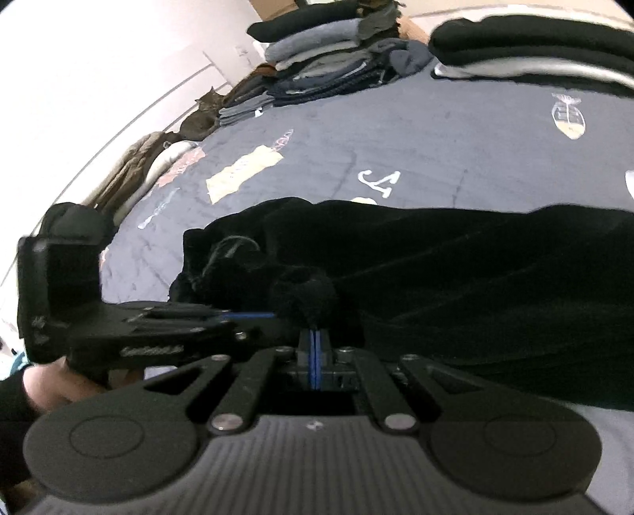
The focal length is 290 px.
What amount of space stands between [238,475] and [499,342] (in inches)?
7.06

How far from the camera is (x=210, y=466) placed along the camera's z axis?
1.67 inches

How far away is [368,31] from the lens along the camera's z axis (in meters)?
0.549

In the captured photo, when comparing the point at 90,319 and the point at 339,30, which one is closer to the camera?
the point at 90,319

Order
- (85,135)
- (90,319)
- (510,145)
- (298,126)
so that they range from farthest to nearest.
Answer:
1. (85,135)
2. (298,126)
3. (510,145)
4. (90,319)

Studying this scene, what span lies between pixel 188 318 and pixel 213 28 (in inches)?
79.16

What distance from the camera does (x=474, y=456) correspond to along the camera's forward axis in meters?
0.042

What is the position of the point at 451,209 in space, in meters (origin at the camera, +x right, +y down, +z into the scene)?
(0.137, -0.056, 0.267)

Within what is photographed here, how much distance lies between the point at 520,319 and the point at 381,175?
274 mm

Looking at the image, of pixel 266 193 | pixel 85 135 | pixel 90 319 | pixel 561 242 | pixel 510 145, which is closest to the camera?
pixel 90 319

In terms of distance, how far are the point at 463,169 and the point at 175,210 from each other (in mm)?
671

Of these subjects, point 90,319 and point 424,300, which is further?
point 424,300

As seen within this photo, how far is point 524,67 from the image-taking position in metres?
0.337

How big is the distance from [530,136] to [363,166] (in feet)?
0.829

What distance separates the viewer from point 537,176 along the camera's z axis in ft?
0.816

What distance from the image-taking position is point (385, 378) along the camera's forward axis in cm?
7.7

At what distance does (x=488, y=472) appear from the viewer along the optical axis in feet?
0.120

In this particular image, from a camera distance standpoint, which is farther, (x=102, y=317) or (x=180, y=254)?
(x=180, y=254)

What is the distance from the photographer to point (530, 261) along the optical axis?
187 millimetres

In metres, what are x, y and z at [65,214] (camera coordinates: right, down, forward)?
(-0.985, -0.201, 0.850)

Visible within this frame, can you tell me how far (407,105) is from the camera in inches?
19.11

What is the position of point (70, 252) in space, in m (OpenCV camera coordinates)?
(-0.175, -0.010, 0.159)

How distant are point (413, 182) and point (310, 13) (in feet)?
1.967
